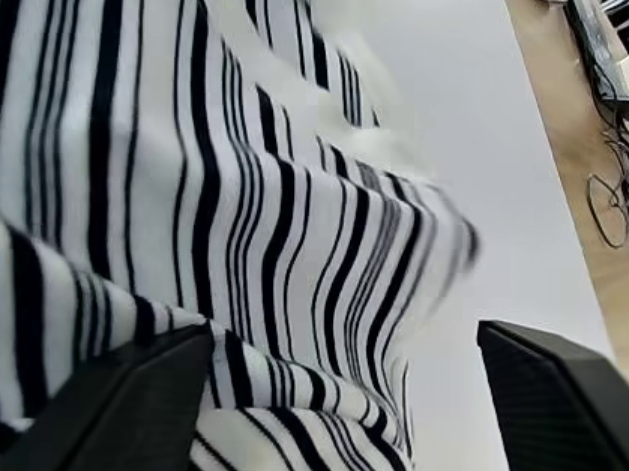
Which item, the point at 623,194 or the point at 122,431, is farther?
the point at 623,194

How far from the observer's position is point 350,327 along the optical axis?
131 mm

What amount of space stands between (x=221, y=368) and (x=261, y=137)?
0.206 feet

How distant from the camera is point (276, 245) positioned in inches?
4.75

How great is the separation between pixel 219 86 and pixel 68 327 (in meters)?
0.07

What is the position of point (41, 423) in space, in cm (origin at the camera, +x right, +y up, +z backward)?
(-3.7, -2.6, -6.4)

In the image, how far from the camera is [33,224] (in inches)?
3.44

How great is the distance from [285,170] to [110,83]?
0.143ft

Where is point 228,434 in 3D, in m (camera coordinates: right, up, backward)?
(-0.018, -0.042, -0.095)

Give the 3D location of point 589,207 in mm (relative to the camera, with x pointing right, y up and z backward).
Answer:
(284, 29, -450)

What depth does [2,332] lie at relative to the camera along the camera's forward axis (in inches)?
3.00

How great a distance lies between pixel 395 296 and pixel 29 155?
9.9 cm

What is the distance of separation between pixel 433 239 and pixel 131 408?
0.365 ft

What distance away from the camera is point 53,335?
0.08 meters

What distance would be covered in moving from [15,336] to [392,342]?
0.10 meters

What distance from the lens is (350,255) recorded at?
0.14m

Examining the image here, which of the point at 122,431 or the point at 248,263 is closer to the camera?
the point at 122,431

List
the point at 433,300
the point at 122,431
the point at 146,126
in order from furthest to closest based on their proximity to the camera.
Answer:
the point at 433,300 > the point at 146,126 > the point at 122,431

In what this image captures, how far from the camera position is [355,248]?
0.445ft

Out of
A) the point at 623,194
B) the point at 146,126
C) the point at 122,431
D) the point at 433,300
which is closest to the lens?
the point at 122,431

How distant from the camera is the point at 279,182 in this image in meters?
0.12

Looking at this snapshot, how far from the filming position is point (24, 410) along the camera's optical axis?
7.5cm
